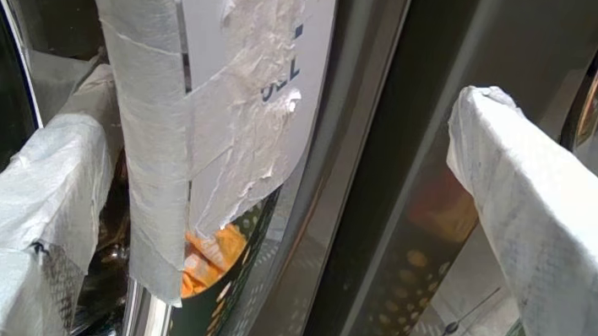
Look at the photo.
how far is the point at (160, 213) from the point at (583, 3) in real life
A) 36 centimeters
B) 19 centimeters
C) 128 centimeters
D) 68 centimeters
B) 19 centimeters
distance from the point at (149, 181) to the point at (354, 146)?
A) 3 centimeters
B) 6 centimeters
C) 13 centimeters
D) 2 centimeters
C) 13 centimeters
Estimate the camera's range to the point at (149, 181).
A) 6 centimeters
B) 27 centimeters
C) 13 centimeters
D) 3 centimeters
C) 13 centimeters
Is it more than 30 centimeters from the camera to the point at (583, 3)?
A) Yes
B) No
B) No
